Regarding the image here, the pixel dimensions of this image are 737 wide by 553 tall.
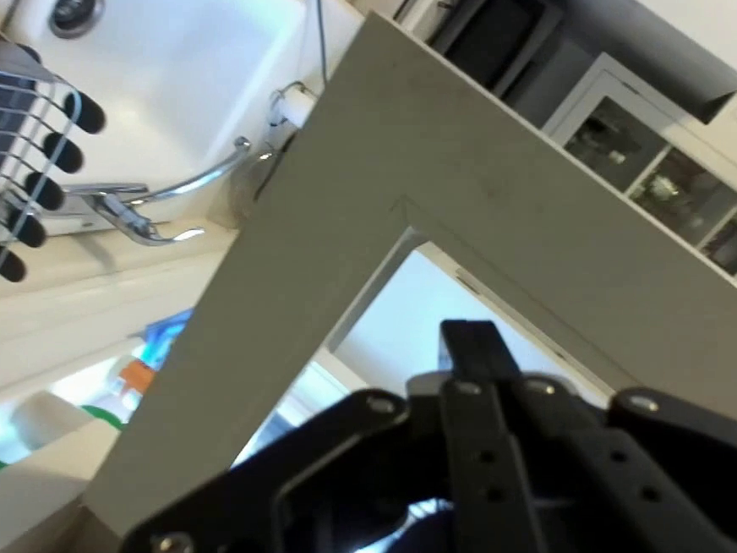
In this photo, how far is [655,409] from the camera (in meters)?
0.118

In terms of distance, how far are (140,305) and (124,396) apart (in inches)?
7.37

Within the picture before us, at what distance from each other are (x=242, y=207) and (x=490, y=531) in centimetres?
146.0

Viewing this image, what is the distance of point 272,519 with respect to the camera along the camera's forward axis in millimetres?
91

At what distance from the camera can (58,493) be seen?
1.100 feet

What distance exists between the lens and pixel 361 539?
11.6 centimetres

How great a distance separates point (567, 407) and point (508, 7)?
1.910 meters

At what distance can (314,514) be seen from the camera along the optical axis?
0.101 meters

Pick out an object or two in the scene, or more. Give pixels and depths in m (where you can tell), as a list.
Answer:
- tap (128, 221): 0.988 m
- cupboard door (421, 137)

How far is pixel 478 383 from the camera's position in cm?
12.9

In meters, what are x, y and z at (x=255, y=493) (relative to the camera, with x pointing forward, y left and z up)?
(0.095, 0.017, -0.034)

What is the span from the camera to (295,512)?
0.315ft

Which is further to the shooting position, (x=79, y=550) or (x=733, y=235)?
(x=733, y=235)

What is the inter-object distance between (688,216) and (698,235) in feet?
0.196

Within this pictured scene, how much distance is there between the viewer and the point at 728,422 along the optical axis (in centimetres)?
11.6

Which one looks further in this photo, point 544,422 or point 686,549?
point 544,422

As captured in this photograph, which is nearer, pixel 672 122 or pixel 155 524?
pixel 155 524

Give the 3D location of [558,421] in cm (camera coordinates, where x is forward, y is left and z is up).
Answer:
(11.4, -3.5, -2.7)
